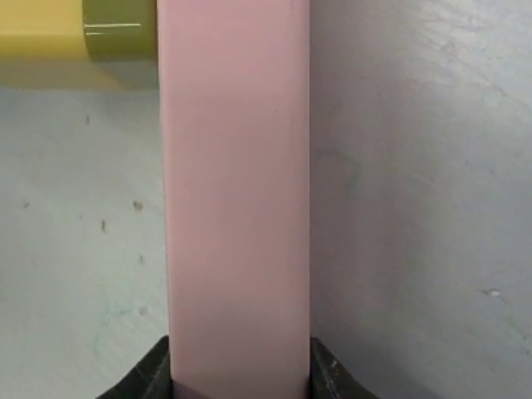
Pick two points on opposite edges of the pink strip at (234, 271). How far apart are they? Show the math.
Actual span ≈ 2.5 cm
Edges: (169, 271), (308, 271)
Apparent span = 308 − 169 = 139 px
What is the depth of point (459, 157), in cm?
12.7
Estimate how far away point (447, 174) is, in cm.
12.9
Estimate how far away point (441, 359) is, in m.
0.134
